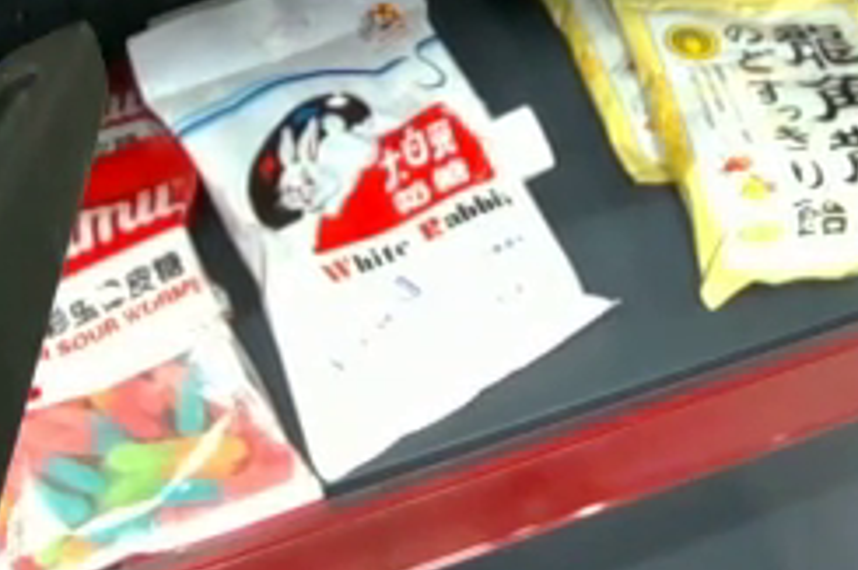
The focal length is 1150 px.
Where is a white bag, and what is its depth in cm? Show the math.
Location: (316, 103)
Edges: (242, 254), (485, 116)
Size in the image = sqrt((485 - 242)**2 + (254 - 116)**2) = 279 px
True size ~ 12.0 cm
Depth = focal length * true size / size in the image = 1150 * 12.0 / 279 = 49.5 cm
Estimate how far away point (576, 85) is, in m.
0.574
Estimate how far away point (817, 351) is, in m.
0.479
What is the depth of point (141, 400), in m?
0.433
